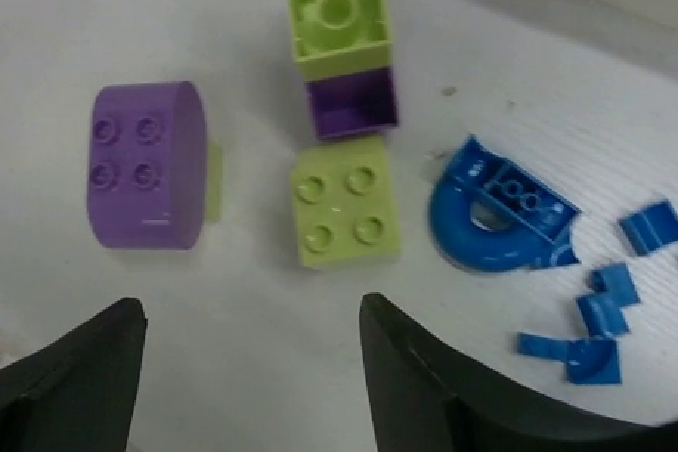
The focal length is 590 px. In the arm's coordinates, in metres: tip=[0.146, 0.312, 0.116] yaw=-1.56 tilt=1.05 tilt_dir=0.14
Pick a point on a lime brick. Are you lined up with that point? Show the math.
Lime brick: at (343, 195)
Spot straight below the gripper: (312, 316)
Gap right in the image ~ 0.020 m
Gap up in the image ~ 0.036 m
Image right, in the arm's axes = (cos(yaw), sin(yaw)) = (cos(-1.56), sin(-1.56)) = (0.011, -1.000)
Image up, in the arm's axes = (-sin(yaw), cos(yaw)) = (1.000, 0.011)
Move = gap right * image right + gap up * image up = 0.020 * (0.011, -1.000) + 0.036 * (1.000, 0.011) = (0.036, -0.020) m
Target = tip + move = (0.146, 0.312) + (0.036, -0.020) = (0.182, 0.292) m
Distance to move = sqrt(0.036**2 + (-0.020)**2) = 0.041 m
Lined up (within 0.02 m)? 0.041 >= 0.02, so no
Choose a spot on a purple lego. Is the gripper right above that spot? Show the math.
Purple lego: at (148, 126)
Spot straight below the gripper: (312, 316)
Gap right in the image ~ -0.046 m
Gap up in the image ~ 0.065 m
Image right, in the arm's axes = (cos(yaw), sin(yaw)) = (cos(-1.56), sin(-1.56)) = (0.011, -1.000)
Image up, in the arm's axes = (-sin(yaw), cos(yaw)) = (1.000, 0.011)
Move = gap right * image right + gap up * image up = -0.046 * (0.011, -1.000) + 0.065 * (1.000, 0.011) = (0.064, 0.047) m
Target = tip + move = (0.146, 0.312) + (0.064, 0.047) = (0.210, 0.359) m
Distance to move = sqrt(0.064**2 + 0.047**2) = 0.079 m
Lined up (within 0.02 m)? 0.079 >= 0.02, so no
